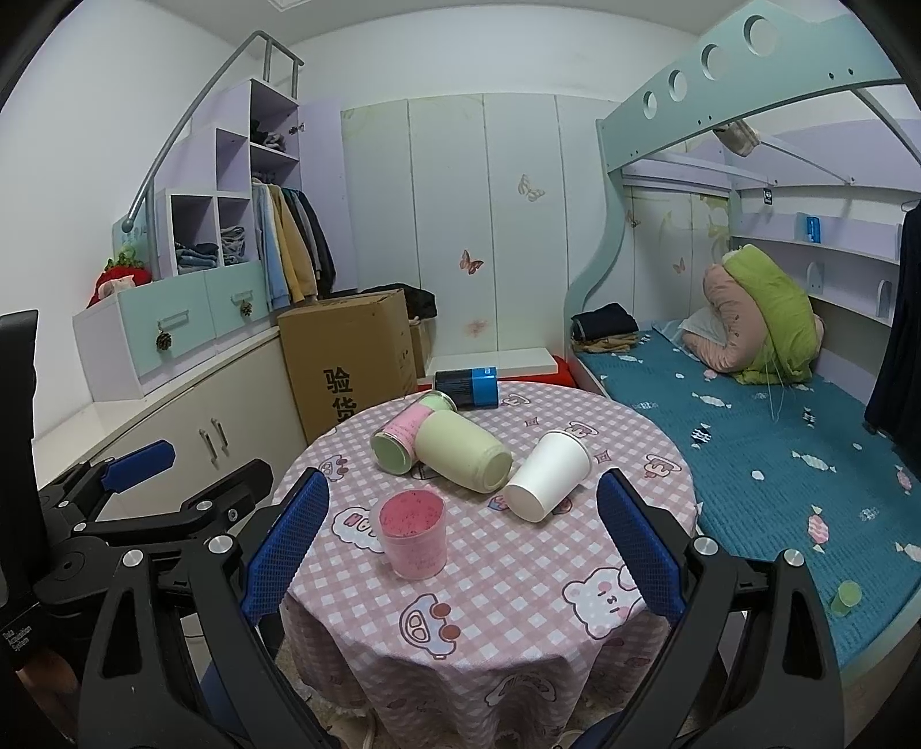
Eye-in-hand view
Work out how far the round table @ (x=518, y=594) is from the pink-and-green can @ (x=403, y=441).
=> 23.5 centimeters
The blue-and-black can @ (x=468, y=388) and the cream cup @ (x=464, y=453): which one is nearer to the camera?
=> The cream cup
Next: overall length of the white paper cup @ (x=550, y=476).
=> 10.3 centimeters
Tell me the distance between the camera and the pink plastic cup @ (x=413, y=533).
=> 26.5 centimeters
